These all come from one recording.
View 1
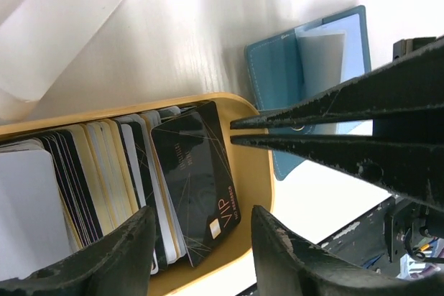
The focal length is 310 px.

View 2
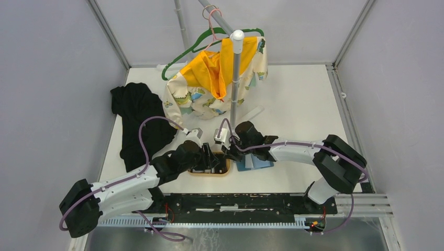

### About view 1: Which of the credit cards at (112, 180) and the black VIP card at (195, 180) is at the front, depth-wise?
the credit cards

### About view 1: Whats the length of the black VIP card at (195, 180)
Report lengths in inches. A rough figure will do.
approx. 3 inches

